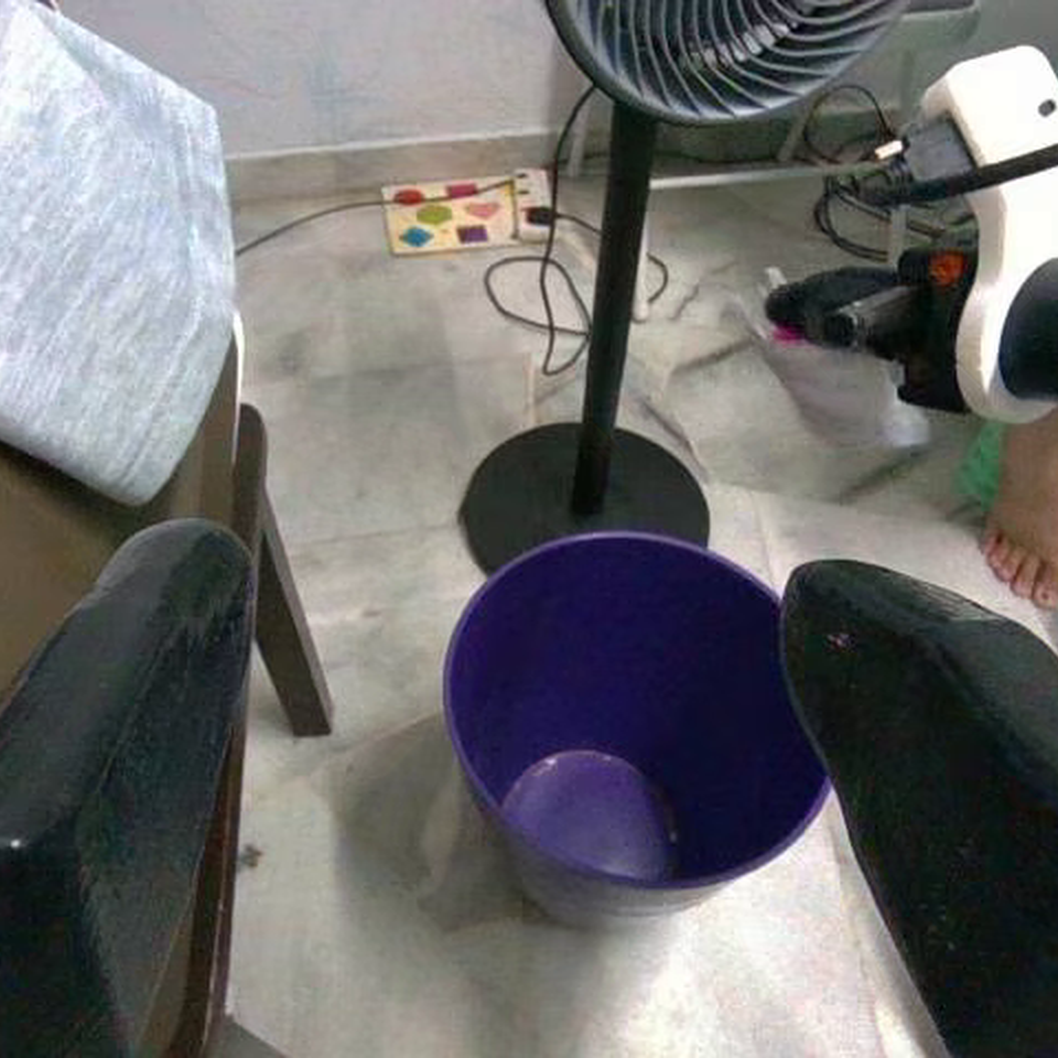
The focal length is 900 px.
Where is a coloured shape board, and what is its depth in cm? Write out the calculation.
Location: (448, 214)
Edges: (386, 222), (513, 209)
Size in the image = sqrt((513 - 386)^2 + (222 - 209)^2) = 128 px
Actual size: about 20.6 cm
Depth = focal length * actual size / size in the image = 900 * 20.6 / 128 = 144.8 cm
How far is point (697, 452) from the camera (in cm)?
113.4
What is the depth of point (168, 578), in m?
0.082
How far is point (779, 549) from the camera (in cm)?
104.5
